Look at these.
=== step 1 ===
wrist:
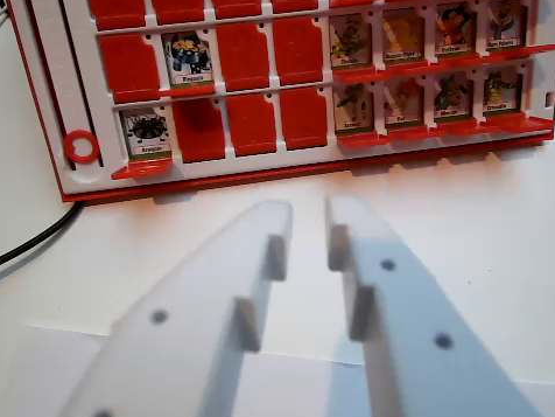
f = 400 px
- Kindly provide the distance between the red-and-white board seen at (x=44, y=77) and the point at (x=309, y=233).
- About 17.1 centimeters
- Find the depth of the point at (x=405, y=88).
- About 24.2 centimeters
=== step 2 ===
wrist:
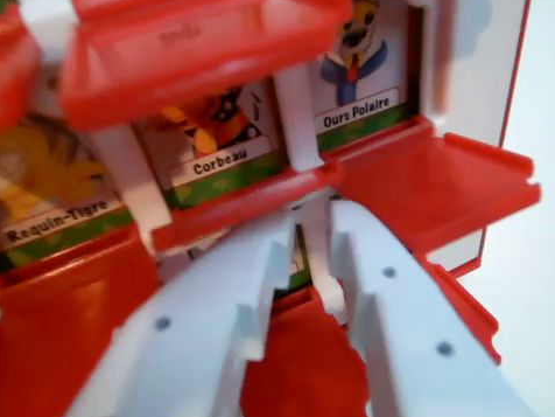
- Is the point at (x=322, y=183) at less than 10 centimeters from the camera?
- Yes
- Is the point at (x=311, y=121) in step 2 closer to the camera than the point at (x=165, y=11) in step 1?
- Yes
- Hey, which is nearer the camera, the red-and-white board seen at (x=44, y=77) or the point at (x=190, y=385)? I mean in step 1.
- The point at (x=190, y=385)
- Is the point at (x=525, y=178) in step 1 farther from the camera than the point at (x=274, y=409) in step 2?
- Yes
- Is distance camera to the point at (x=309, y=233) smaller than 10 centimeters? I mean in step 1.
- No
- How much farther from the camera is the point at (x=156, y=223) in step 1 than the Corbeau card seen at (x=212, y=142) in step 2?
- 17.3 centimeters
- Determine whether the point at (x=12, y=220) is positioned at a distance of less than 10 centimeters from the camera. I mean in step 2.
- Yes
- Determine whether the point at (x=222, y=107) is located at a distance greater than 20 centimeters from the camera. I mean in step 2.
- No
